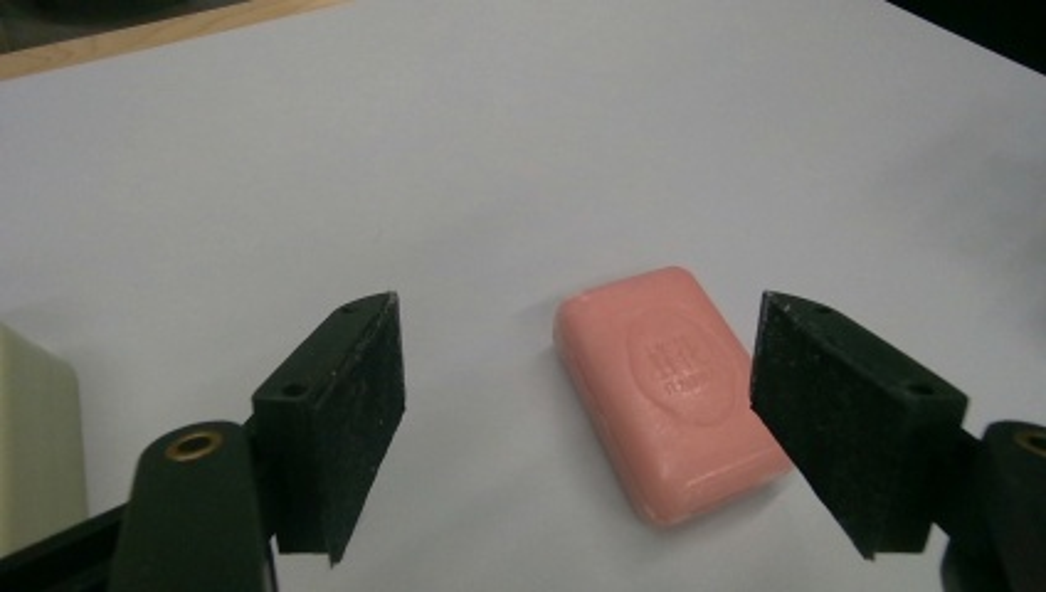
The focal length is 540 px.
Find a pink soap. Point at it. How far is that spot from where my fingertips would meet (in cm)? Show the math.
Where the fingertips would meet: pixel (568, 331), depth: about 11.4 cm
Pink soap: pixel (652, 351), depth: about 17.0 cm
Ahead = object depth - fingertip depth = 17.0 - 11.4 = 5.6 cm
Right of the fingertips: about 3.1 cm
Down from the fingertips: about 1.0 cm
Straight-line distance = sqrt(ahead^2 + right^2 + down^2) = sqrt(5.6^2 + 3.1^2 + 1.0^2) = 6.5 cm
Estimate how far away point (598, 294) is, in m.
0.183
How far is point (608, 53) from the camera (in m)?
0.325
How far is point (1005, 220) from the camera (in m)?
0.257
